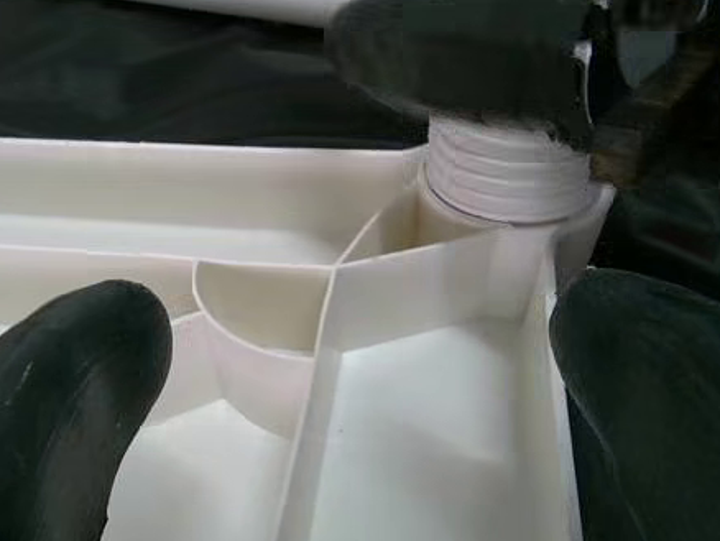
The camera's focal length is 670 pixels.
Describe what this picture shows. A white plastic piece with raised dividing walls is seen close up between dark rounded gripper fingers, with a ridged white cylinder at its corner and dark material behind it.
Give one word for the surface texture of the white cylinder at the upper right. Ridged
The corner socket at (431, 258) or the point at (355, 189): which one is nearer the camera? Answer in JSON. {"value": "corner socket at (431, 258)"}
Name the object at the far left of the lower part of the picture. A dark gripper finger
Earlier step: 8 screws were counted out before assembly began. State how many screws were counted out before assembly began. 8 screws
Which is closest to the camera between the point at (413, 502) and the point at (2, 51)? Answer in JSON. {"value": "point at (413, 502)"}
